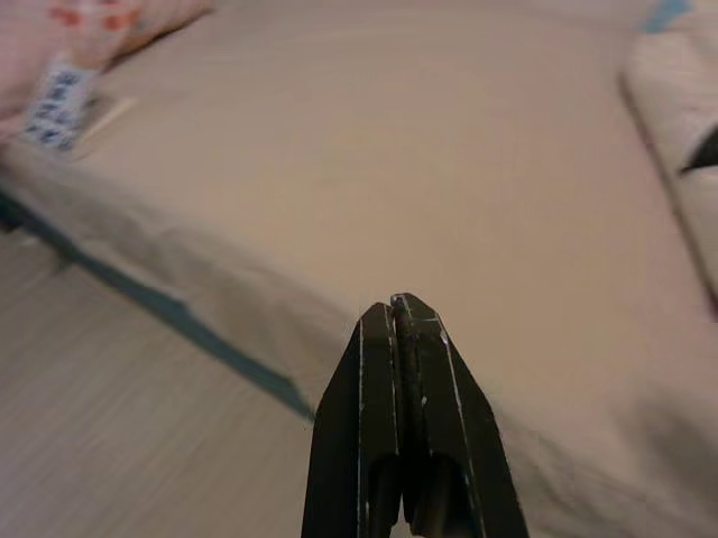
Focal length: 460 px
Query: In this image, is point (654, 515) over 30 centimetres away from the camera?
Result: yep
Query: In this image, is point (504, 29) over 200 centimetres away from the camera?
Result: nope
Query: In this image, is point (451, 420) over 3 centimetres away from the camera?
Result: yep
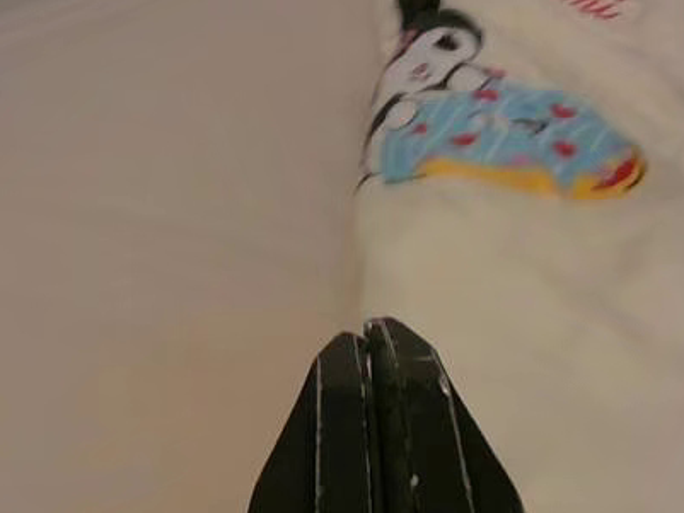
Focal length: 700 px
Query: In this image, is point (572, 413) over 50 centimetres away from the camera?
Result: nope
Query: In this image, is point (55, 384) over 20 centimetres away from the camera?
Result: yep
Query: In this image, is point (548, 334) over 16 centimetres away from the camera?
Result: yep
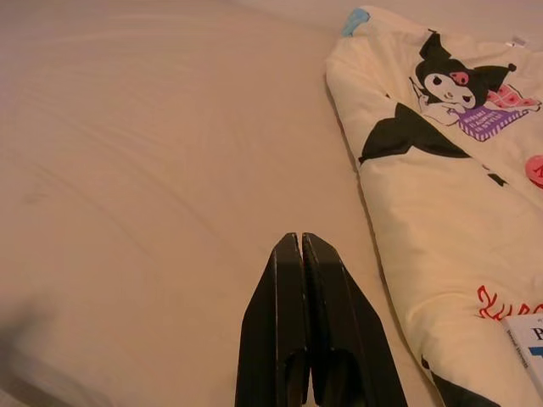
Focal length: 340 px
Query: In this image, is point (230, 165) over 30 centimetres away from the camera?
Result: yep
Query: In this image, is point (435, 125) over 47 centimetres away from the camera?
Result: yep
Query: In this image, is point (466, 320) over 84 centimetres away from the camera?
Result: nope
